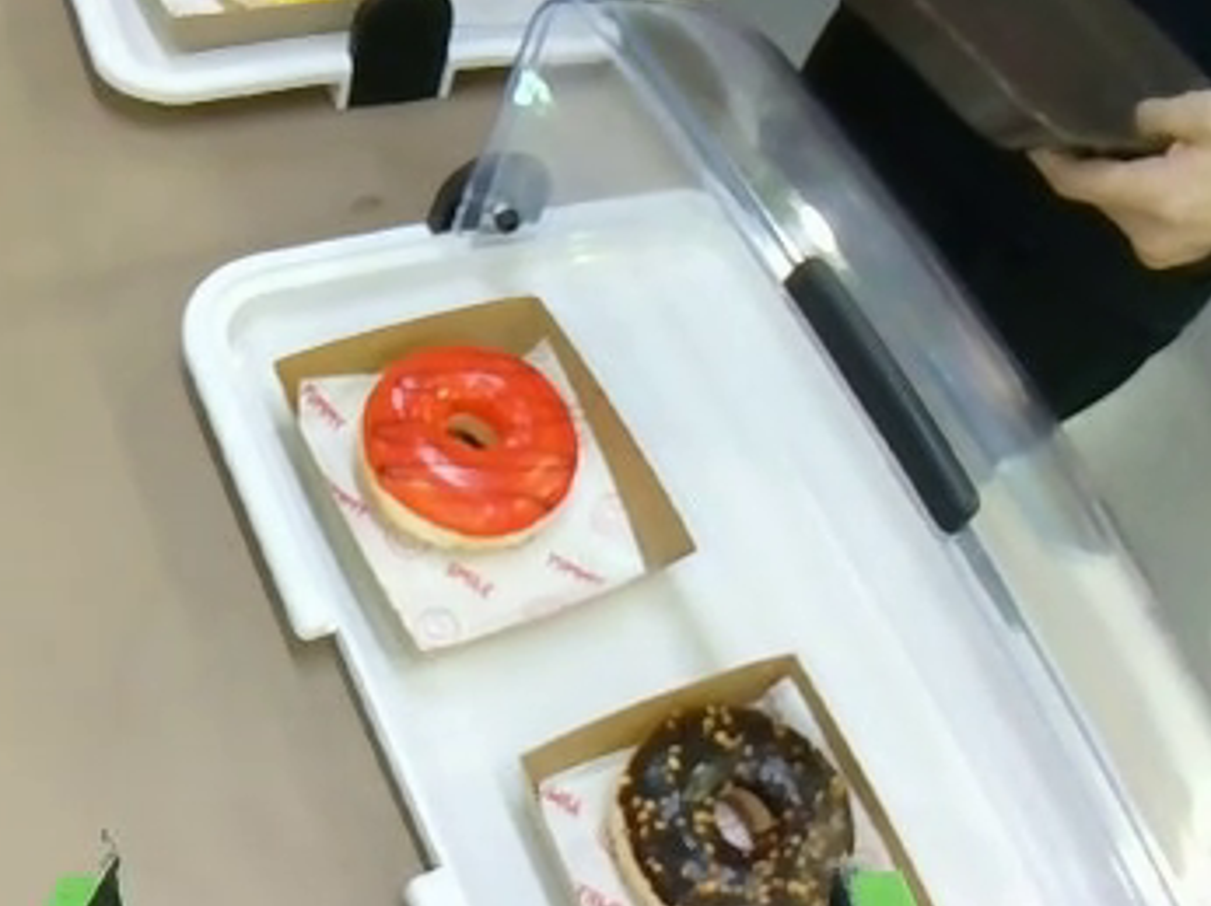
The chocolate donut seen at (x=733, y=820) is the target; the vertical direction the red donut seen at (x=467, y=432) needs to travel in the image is down.
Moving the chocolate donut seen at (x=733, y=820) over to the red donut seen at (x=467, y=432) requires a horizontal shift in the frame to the left.
